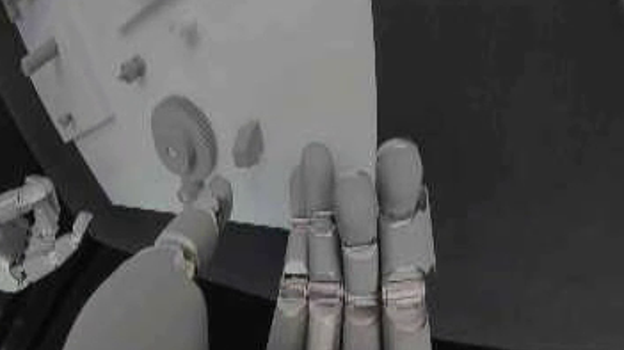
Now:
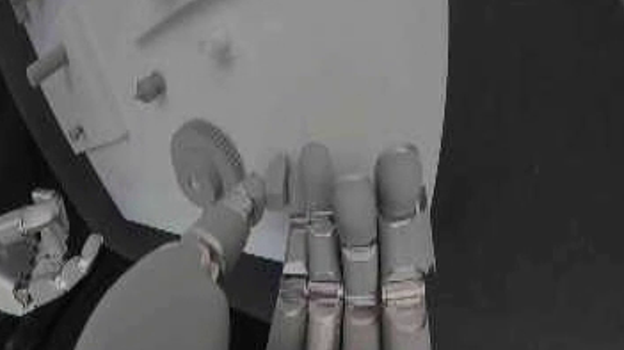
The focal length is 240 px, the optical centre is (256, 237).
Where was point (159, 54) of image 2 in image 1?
[138, 39]
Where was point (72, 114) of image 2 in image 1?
[61, 103]
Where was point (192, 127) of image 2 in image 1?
[169, 102]
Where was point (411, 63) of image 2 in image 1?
[345, 27]
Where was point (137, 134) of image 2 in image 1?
[122, 114]
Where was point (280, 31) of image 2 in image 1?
[236, 12]
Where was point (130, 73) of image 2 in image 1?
[114, 59]
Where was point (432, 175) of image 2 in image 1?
[376, 124]
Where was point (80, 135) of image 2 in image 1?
[69, 123]
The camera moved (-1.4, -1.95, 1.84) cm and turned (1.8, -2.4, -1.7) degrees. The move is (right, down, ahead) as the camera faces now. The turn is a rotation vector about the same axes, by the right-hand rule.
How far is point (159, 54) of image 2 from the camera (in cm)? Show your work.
Same point in image 1: (138, 39)
Lens distortion: too large to triangulate
Depth by eye ≈ 12.9 cm
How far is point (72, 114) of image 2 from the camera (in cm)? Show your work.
Same point in image 1: (61, 103)
Lens distortion: too large to triangulate
Depth by eye ≈ 20.0 cm
